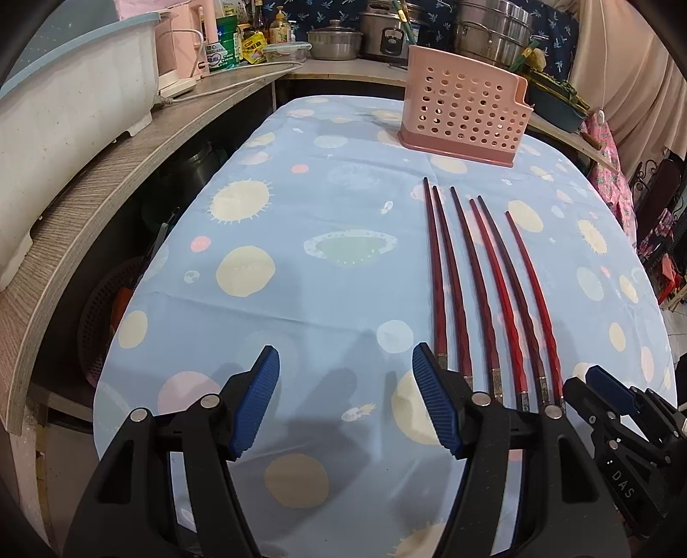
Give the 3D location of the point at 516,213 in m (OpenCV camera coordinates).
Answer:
(0.197, -0.074, 0.250)

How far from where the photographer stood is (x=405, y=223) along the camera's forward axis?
0.228m

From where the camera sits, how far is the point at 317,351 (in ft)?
0.521

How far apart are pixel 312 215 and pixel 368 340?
0.406 ft

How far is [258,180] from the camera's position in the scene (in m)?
0.261

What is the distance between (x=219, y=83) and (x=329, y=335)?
529 mm

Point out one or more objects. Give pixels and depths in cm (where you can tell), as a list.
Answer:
- wooden counter (86,206)
- white tub (64,112)
- holder (464,115): 27.2 cm

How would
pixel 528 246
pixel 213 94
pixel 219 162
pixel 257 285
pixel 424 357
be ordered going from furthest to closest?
1. pixel 219 162
2. pixel 213 94
3. pixel 528 246
4. pixel 257 285
5. pixel 424 357

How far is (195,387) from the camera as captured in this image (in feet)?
0.453

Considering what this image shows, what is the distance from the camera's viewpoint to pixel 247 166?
11.00 inches

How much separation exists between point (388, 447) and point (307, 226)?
0.179m

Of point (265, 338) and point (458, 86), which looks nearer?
point (265, 338)

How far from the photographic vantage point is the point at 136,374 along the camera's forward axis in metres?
0.136

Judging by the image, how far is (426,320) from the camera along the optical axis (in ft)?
0.569

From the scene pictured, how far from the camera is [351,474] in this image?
0.378ft

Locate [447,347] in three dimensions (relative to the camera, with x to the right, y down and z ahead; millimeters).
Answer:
(68, 46, 162)

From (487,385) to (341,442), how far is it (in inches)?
3.91

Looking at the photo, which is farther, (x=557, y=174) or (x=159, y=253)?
(x=557, y=174)
